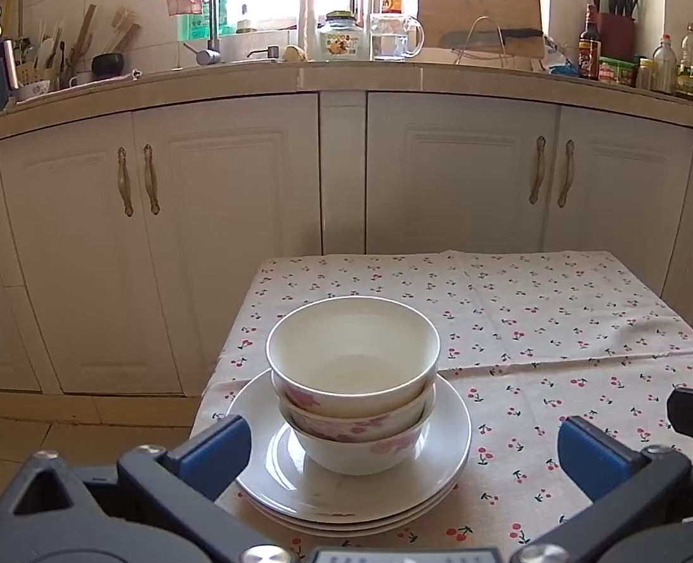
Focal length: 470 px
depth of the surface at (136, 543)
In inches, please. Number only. 2.2
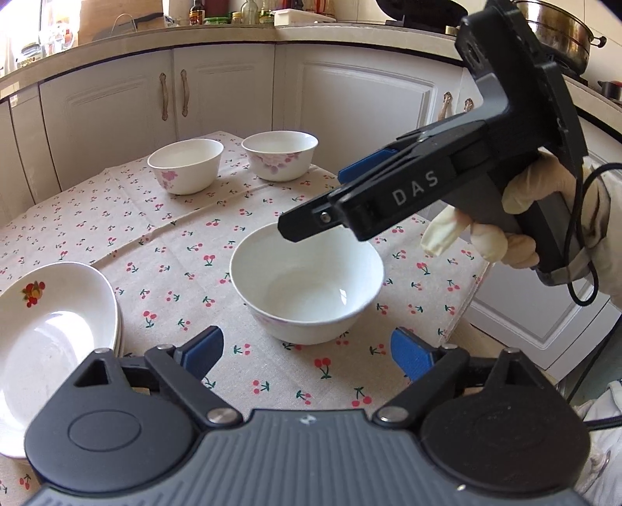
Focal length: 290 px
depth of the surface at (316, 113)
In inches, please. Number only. 33.4
